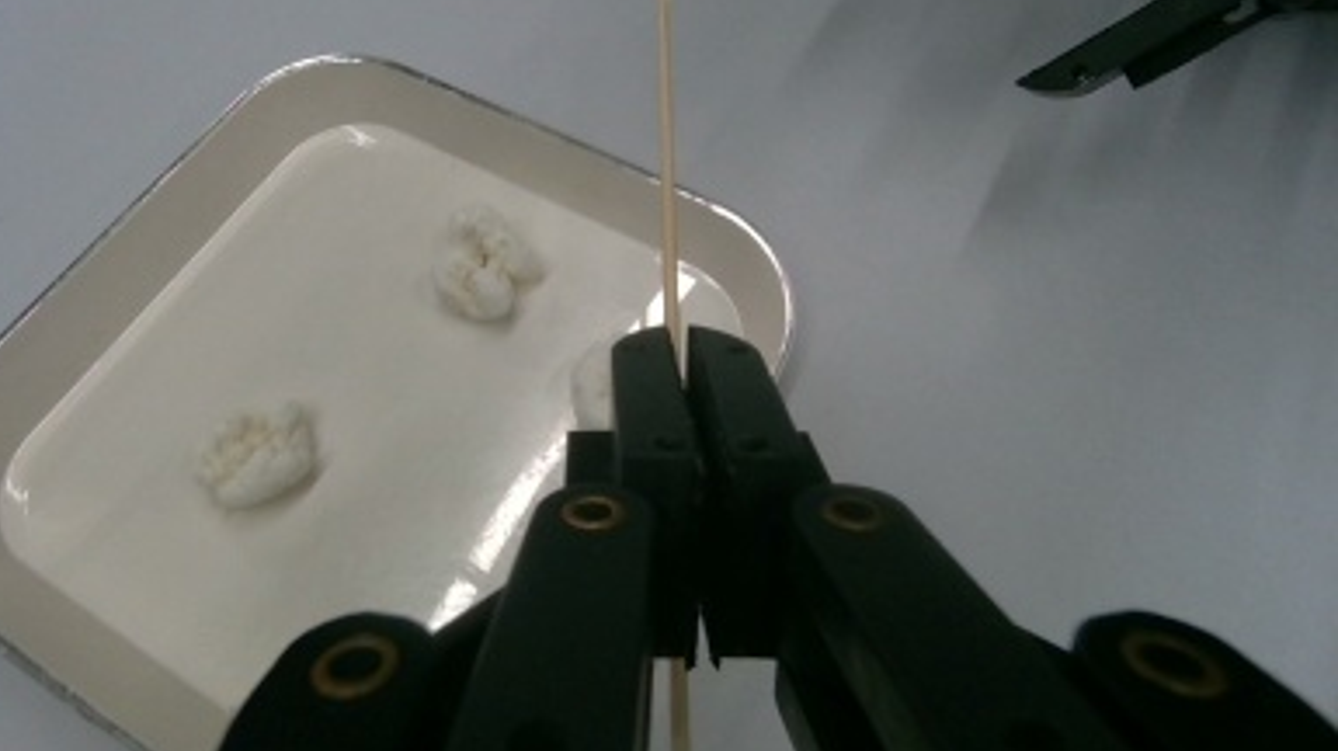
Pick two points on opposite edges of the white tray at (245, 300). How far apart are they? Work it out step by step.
True size ~ 15.2 cm
Edge pixels: (38, 674), (569, 143)
Size in pixels = sqrt((569 - 38)**2 + (674 - 143)**2) = 751 px
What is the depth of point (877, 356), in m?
0.179
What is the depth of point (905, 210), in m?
0.196
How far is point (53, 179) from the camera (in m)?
0.205
